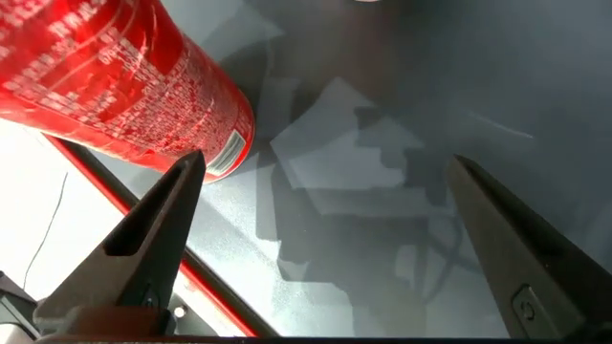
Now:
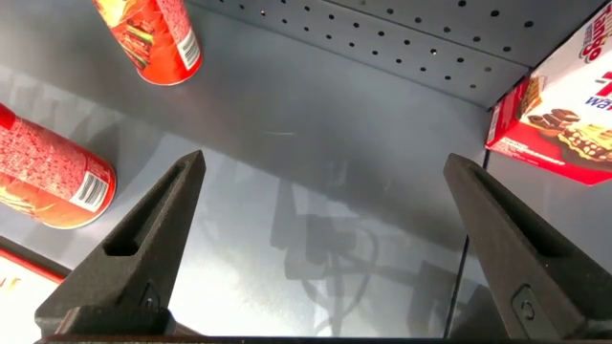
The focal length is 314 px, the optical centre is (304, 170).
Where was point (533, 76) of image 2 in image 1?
out of view
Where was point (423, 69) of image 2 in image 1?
out of view
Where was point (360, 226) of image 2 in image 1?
hidden
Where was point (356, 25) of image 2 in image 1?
out of view
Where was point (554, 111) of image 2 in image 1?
out of view
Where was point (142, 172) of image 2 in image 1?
[288, 129]
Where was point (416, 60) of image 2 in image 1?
out of view
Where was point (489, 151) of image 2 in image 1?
out of view
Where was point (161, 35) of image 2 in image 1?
out of view
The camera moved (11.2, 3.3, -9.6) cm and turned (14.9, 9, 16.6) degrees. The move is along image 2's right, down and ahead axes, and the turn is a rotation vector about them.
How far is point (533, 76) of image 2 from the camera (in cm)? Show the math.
Same point in image 1: out of view, so can't triangulate
Depth by eye ~ 24.9 cm
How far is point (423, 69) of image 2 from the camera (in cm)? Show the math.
Same point in image 1: out of view, so can't triangulate
Depth by eye ~ 30.6 cm
